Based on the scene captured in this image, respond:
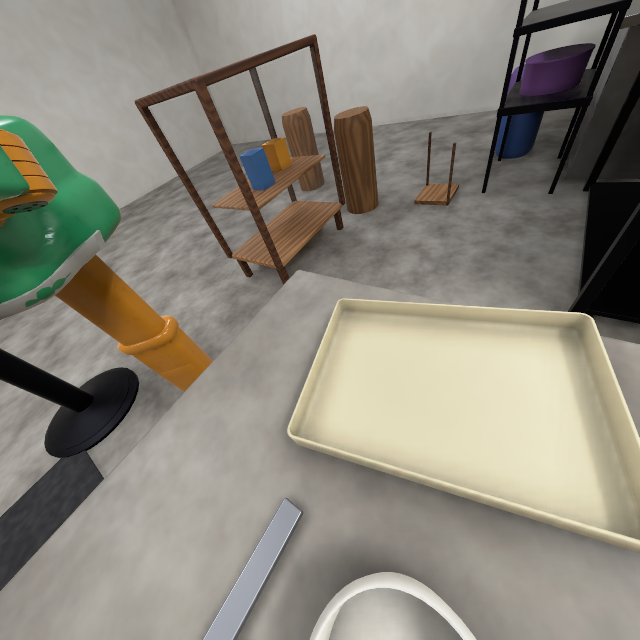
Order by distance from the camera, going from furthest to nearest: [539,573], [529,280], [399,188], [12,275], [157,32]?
[157,32], [399,188], [529,280], [12,275], [539,573]

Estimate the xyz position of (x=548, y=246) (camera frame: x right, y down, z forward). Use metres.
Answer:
(1.477, -0.475, 1.668)

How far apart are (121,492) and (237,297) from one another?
1.929 metres

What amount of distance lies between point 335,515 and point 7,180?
18.48 inches

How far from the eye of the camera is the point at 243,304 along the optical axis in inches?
80.72

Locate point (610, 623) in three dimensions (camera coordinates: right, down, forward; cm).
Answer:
(18.4, 19.2, 16.3)

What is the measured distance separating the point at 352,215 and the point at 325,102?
0.966 metres

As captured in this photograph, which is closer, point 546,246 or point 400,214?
point 546,246

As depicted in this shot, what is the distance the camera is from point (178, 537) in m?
0.253

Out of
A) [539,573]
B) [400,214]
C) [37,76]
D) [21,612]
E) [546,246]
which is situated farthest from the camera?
[37,76]

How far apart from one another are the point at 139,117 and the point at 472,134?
572.2 centimetres

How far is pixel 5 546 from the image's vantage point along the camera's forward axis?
1.240 meters

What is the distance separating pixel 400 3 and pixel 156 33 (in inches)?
174.11

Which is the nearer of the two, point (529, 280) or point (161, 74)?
point (529, 280)

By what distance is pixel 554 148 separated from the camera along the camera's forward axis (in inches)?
97.03

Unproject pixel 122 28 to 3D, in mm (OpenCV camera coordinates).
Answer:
(-3328, -4911, 4348)

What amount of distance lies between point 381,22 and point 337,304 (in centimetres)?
516.5

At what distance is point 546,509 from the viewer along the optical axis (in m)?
0.201

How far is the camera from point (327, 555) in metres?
0.217

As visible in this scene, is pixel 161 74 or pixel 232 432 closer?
pixel 232 432

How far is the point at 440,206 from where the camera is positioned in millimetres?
2286

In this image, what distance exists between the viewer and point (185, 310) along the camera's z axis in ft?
7.191

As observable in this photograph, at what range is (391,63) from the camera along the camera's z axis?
375.3 cm
